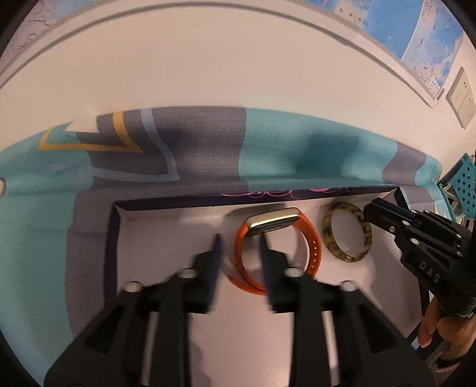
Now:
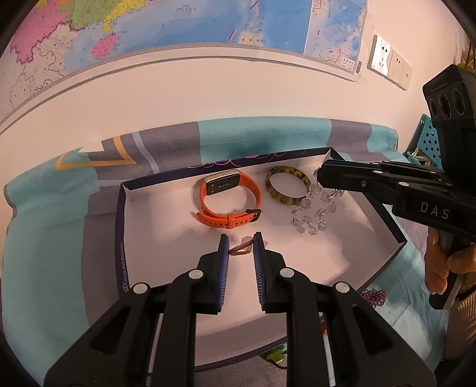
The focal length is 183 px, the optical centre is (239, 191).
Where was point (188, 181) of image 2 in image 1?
[220, 210]
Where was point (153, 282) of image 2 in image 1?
hidden
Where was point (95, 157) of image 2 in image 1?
[87, 139]
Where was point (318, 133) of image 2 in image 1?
[383, 155]
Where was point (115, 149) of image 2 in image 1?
[113, 131]
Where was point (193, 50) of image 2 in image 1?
out of view
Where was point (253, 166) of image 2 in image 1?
[314, 199]
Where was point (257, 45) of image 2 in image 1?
[357, 24]
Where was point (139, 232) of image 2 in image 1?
[139, 278]
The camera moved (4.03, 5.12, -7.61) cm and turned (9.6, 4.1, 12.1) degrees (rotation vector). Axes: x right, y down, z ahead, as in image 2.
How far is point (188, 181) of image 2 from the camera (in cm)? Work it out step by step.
In image 1: (220, 210)
Lens distortion: small
Without the rotation = (220, 210) rotated by (-9.6, -4.1, -12.1) degrees = (214, 247)
Parallax in y = 247 - 181 = 66 px
Pixels from centre = 247 - 191 = 56 px
Depth = (focal length × move down - pixels from centre × move ahead) / parallax = (183 × 5.12 - 56 × (-7.61)) / 66 = (936.96 - (-426.16)) / 66 = 1363.12 / 66 = 20.7 cm
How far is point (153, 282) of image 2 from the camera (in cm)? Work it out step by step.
In image 1: hidden, so can't triangulate
Depth ≈ 13.4 cm
